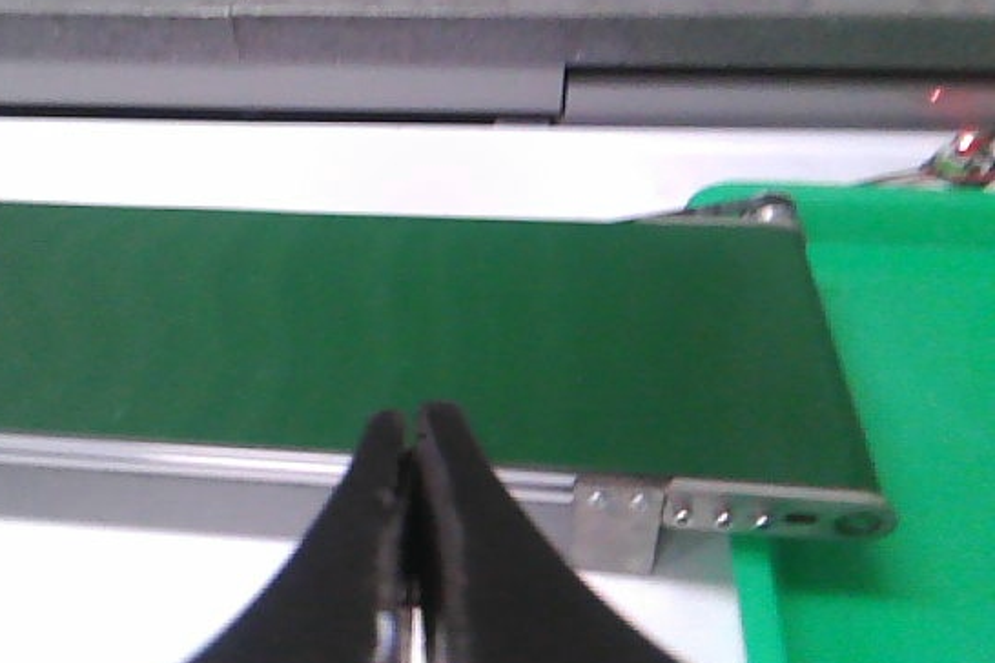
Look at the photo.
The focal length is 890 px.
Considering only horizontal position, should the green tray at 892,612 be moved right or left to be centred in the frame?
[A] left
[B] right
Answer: [A]
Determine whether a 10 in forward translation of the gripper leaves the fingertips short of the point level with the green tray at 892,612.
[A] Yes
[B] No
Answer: [B]
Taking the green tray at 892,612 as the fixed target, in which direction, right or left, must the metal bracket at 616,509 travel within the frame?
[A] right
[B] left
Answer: [A]
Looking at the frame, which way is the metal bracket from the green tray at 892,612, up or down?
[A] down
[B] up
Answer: [B]
